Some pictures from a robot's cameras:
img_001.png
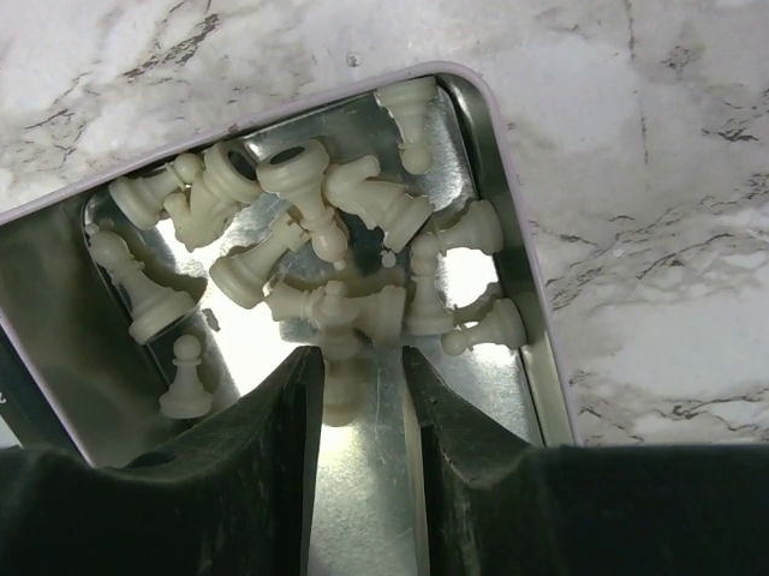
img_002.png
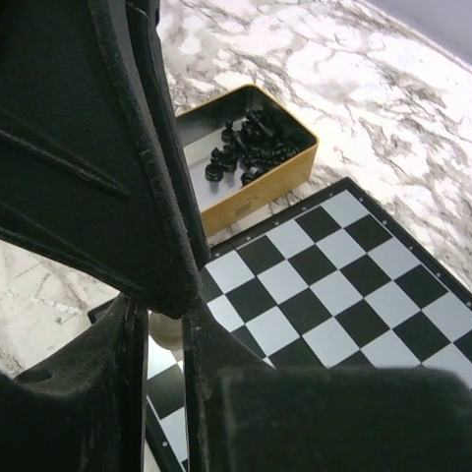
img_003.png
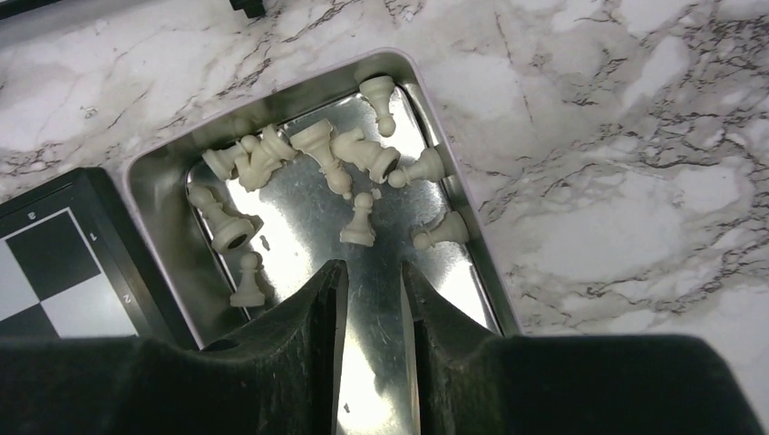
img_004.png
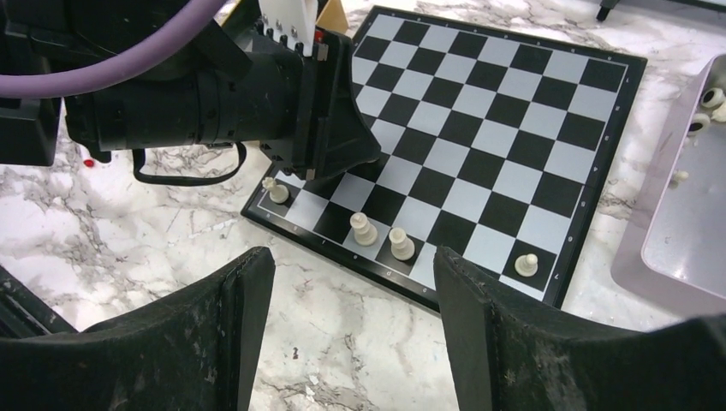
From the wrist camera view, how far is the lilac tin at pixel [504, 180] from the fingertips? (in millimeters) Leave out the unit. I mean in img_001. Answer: 62
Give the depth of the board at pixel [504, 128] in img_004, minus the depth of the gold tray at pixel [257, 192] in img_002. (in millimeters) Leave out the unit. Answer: -69
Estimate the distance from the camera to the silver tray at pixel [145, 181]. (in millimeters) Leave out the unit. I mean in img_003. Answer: 149
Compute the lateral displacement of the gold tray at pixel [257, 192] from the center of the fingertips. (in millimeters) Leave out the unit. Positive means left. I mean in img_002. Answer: -77
